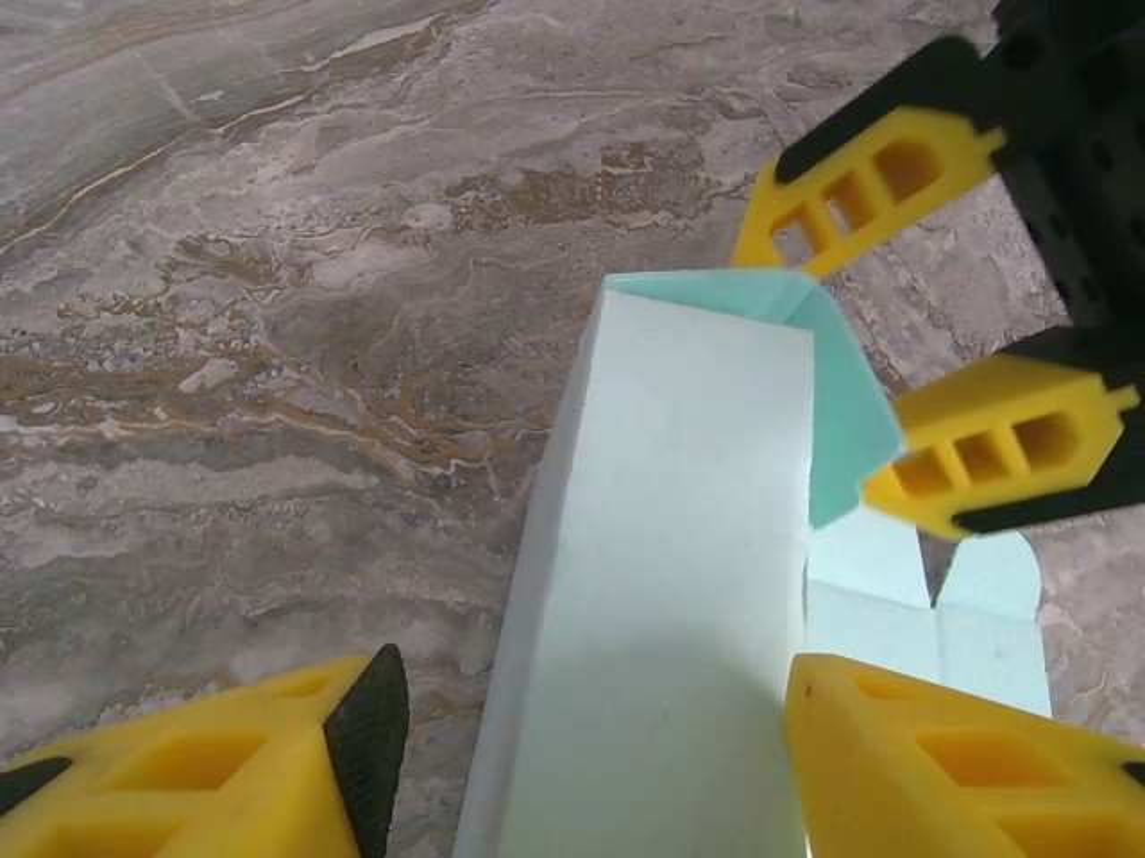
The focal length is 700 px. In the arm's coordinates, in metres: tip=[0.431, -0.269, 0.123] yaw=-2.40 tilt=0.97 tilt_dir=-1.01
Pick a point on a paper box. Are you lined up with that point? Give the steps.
Paper box: at (662, 572)
Going straight down, the gripper lands at: (591, 694)
Offset right in the image ≈ 0.010 m
Offset up in the image ≈ 0.017 m
Image right, in the arm's axes = (cos(yaw), sin(yaw)) = (cos(-2.40), sin(-2.40)) = (-0.737, -0.675)
Image up, in the arm's axes = (-sin(yaw), cos(yaw)) = (0.675, -0.737)
Move = offset right × image right + offset up × image up = 0.010 × (-0.737, -0.675) + 0.017 × (0.675, -0.737) = (0.004, -0.019) m
Goal = tip + move = (0.431, -0.269) + (0.004, -0.019) = (0.435, -0.288) m
Distance to move = √(0.004² + (-0.019)²) = 0.019 m
Lined up (within 0.02 m)? 0.019 < 0.02, so yes
